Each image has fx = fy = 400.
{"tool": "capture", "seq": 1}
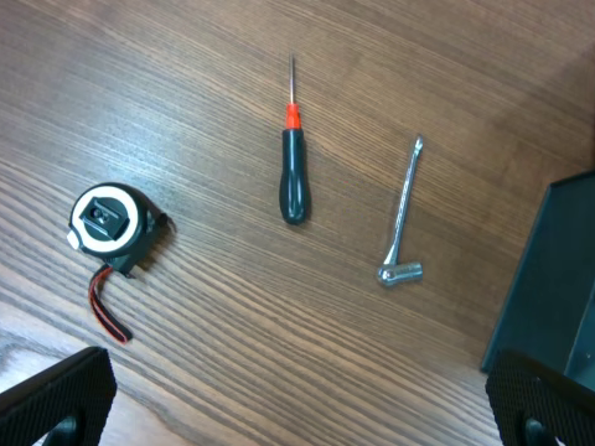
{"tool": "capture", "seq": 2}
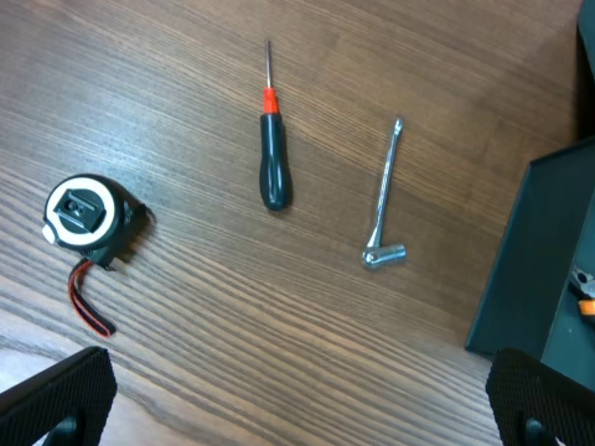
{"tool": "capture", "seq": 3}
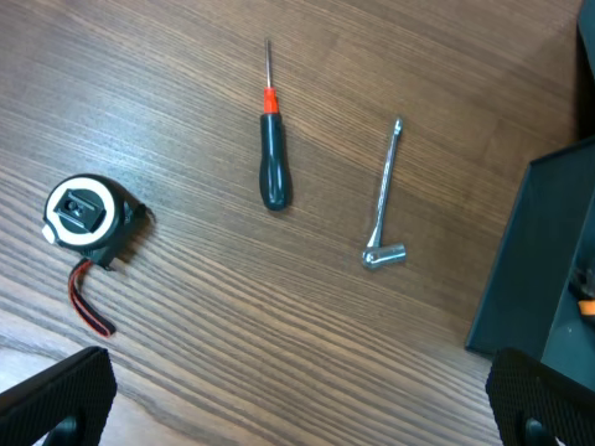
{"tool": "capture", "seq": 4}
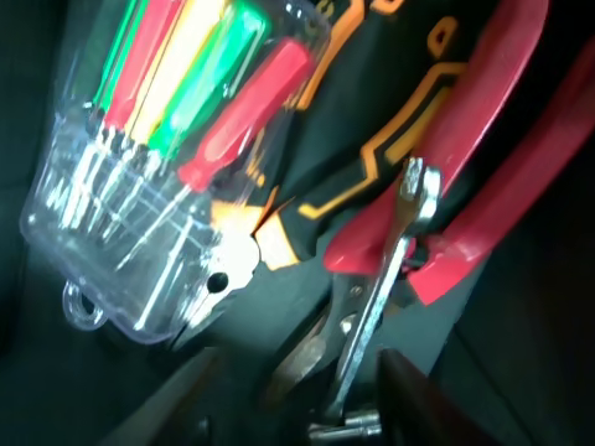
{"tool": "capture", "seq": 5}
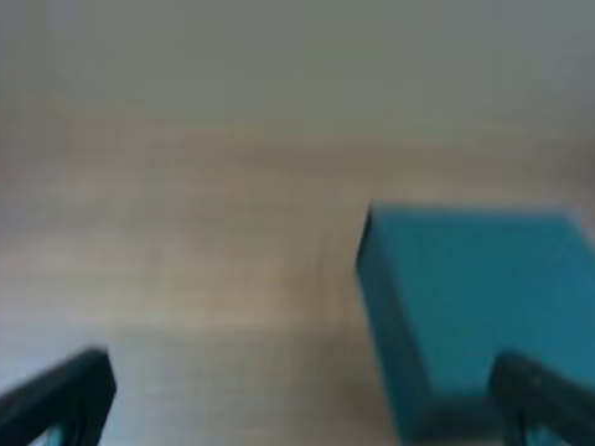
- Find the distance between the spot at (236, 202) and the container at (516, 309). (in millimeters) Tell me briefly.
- I get 327 millimeters.
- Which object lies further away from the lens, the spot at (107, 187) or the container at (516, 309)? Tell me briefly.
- Probably the spot at (107, 187).
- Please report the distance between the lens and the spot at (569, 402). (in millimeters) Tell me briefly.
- That's 67 millimeters.
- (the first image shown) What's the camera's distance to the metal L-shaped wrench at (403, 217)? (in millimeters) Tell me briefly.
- 333 millimeters.
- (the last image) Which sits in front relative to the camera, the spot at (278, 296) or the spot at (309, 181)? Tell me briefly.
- Going with the spot at (278, 296).
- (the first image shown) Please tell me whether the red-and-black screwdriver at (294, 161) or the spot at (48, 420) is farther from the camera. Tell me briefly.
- Probably the red-and-black screwdriver at (294, 161).
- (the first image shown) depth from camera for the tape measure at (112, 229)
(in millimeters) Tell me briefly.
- About 271 millimeters from the camera.
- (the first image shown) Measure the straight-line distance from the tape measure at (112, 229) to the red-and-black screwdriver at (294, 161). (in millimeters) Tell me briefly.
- 140 millimeters
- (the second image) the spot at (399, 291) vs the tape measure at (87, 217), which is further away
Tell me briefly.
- The spot at (399, 291), by depth.
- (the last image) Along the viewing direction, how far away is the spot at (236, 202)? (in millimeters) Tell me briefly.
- Approximately 498 millimeters.
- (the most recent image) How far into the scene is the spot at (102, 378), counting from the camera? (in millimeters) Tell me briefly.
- The depth is 91 millimeters.
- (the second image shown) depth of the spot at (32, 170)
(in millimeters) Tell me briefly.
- Depth: 300 millimeters.
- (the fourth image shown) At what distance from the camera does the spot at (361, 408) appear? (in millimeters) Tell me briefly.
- Roughly 171 millimeters.
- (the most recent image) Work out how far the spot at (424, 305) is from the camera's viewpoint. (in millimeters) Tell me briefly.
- Maybe 287 millimeters.
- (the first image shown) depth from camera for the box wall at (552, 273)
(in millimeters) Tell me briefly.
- I'd estimate 295 millimeters.
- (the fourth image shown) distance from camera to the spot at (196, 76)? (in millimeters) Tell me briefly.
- The depth is 115 millimeters.
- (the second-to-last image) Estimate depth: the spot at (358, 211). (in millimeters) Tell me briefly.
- 130 millimeters.
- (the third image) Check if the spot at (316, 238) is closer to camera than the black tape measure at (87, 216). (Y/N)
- N.
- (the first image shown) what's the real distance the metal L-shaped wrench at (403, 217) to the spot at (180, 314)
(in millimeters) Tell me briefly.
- Looks like 193 millimeters.
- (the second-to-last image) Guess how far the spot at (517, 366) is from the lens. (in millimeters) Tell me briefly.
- I'd estimate 114 millimeters.
